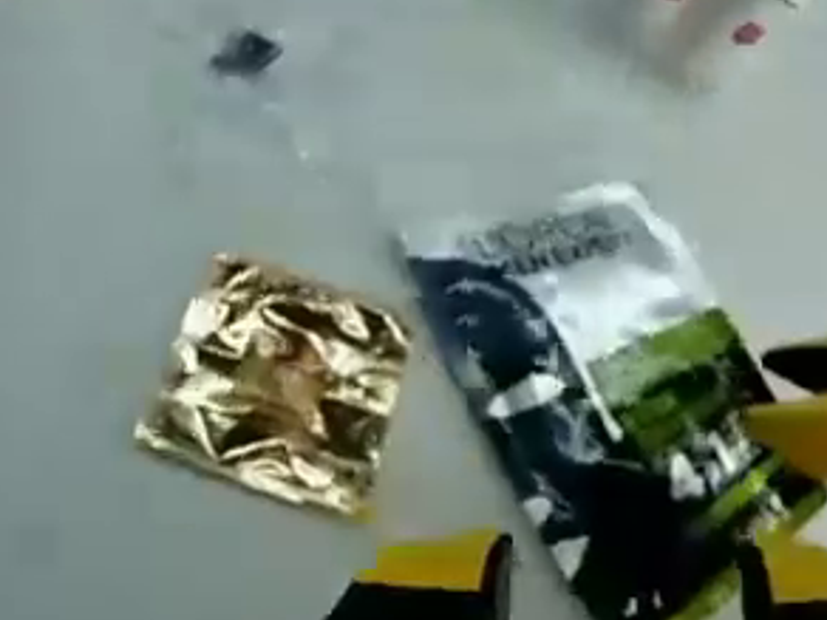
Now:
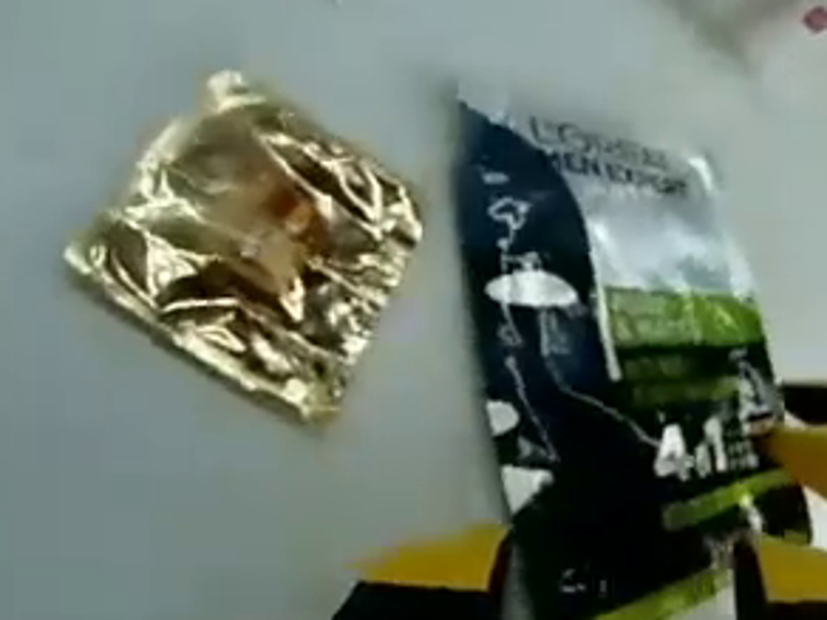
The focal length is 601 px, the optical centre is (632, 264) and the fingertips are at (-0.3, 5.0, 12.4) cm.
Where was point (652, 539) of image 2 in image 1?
[685, 550]
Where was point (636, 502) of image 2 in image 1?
[663, 527]
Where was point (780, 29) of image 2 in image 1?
[713, 50]
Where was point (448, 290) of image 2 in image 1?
[441, 388]
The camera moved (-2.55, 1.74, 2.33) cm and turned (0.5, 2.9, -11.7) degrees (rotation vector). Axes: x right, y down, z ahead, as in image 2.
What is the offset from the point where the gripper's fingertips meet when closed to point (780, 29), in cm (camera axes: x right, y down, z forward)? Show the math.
In image 1: (713, 50)
Lens distortion: too large to triangulate
Estimated depth ~ 28.7 cm
Right of the camera ~ 7.7 cm
Down from the camera ~ -12.2 cm
Offset = (right, down, depth) - fingertips = (7.7, -12.2, 28.7) - (-0.3, 5.0, 12.4) = (8.0, -17.2, 16.3) cm
Between the fingers? no
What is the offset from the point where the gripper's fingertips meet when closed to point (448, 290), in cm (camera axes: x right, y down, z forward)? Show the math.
In image 1: (441, 388)
Lens distortion: too large to triangulate
Estimated depth ~ 13.5 cm
Right of the camera ~ -4.3 cm
Down from the camera ~ 0.6 cm
Offset = (right, down, depth) - fingertips = (-4.3, 0.6, 13.5) - (-0.3, 5.0, 12.4) = (-4.0, -4.4, 1.1) cm
Between the fingers? no
